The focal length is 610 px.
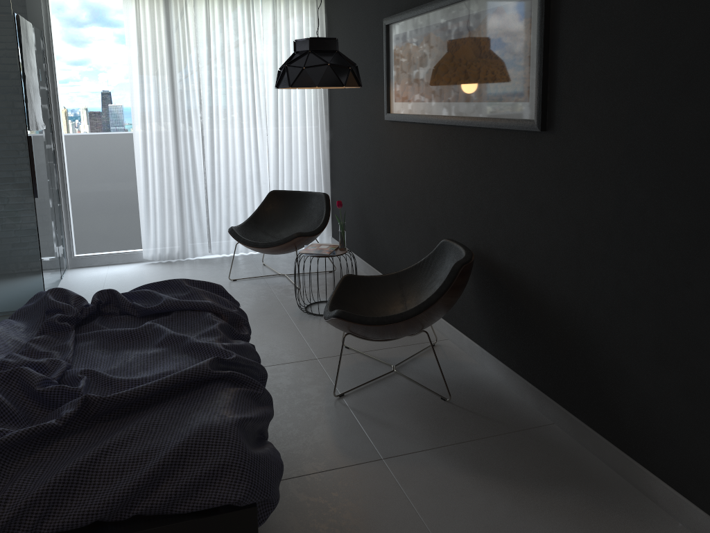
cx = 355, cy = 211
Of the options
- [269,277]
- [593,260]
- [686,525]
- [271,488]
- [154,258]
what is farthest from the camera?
[154,258]

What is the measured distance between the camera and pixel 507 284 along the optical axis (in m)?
3.15

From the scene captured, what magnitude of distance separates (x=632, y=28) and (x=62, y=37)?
15.8ft

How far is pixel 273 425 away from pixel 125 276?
3.01m

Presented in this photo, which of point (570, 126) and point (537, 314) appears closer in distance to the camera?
point (570, 126)

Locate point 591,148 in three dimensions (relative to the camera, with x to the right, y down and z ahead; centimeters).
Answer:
(96, -26, 248)

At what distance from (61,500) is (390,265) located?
3278 millimetres

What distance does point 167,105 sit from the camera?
562 centimetres

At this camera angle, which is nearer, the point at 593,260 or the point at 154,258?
the point at 593,260

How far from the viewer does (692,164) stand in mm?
2018

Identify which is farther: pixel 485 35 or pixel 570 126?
pixel 485 35

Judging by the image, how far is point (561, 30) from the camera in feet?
8.54

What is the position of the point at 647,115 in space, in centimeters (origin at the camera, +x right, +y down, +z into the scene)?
(104, -34, 219)

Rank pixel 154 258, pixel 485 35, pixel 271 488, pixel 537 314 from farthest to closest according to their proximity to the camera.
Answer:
pixel 154 258, pixel 485 35, pixel 537 314, pixel 271 488

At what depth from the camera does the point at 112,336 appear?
251 cm

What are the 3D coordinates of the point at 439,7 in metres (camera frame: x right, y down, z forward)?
(0.50, -1.20, 3.60)

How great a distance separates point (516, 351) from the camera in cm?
311

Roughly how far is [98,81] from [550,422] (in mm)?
4690

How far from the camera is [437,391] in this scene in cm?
316

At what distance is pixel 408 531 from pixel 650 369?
1058 mm

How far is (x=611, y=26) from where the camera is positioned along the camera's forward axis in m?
2.32

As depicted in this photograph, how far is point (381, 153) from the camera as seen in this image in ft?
15.6

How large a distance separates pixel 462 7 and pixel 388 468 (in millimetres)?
2386
